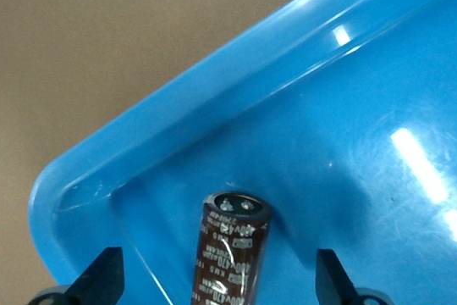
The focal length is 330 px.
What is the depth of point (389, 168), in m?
0.139
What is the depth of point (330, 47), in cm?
12.8
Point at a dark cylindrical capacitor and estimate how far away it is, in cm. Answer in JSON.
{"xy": [234, 225], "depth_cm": 12.9}
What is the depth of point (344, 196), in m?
0.145
